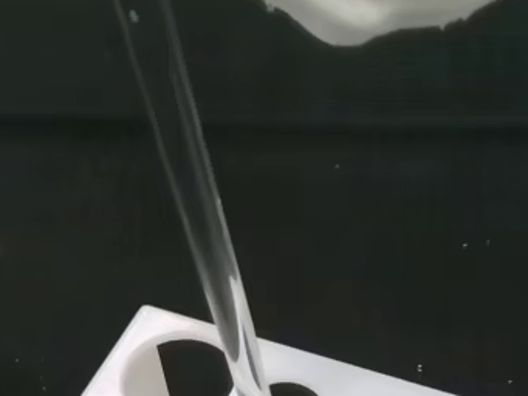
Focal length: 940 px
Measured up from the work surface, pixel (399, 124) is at 0 cm.
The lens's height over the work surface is 29 cm.
